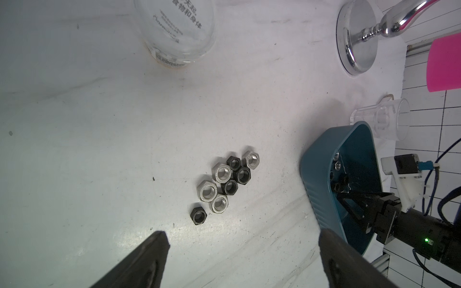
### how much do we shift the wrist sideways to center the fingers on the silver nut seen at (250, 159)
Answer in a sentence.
Seen from the wrist camera, the silver nut seen at (250, 159) is offset from the fingertips by 19 mm right.

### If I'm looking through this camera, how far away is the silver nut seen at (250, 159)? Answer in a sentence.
The silver nut seen at (250, 159) has a depth from the camera of 248 mm.

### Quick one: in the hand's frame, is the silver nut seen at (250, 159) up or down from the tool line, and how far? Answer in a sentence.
The up/down offset of the silver nut seen at (250, 159) from the tool axis, in the gripper's frame, is 43 mm down.

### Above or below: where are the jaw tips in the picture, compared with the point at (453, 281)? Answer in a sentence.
In the picture, the jaw tips are above the point at (453, 281).

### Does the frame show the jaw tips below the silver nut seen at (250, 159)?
Yes.

